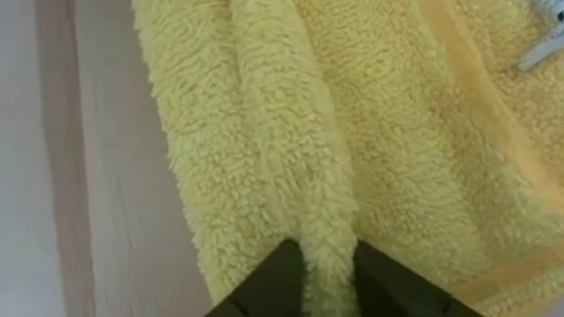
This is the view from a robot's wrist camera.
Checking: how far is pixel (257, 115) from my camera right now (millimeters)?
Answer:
Approximately 111 millimeters.
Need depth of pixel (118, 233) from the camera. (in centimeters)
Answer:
Approximately 12.0 centimeters.
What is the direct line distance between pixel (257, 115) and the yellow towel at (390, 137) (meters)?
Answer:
Approximately 0.035 meters.
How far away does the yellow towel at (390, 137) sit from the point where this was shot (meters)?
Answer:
Approximately 0.117 meters.
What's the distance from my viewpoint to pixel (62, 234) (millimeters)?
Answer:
Approximately 122 millimeters.
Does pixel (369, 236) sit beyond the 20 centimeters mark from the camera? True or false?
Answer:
False.
